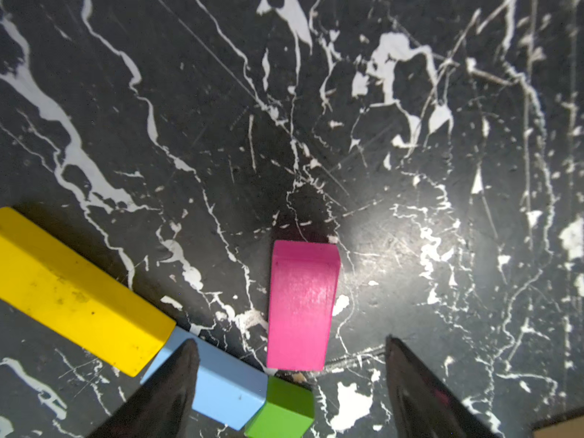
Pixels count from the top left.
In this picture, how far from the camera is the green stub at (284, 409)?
about 13.4 centimetres

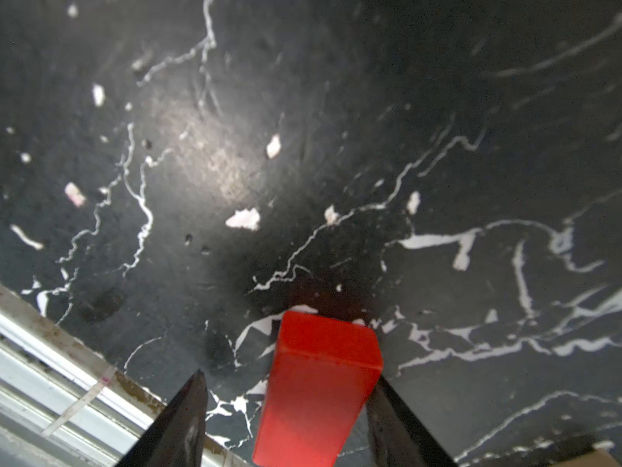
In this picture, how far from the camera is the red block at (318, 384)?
about 7.6 centimetres

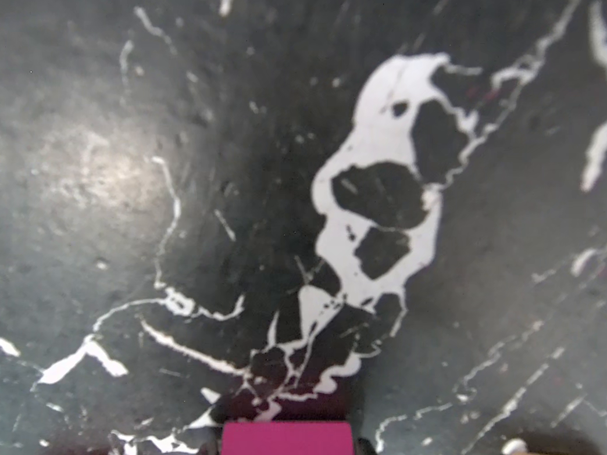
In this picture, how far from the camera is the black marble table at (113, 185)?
about 6.5 centimetres

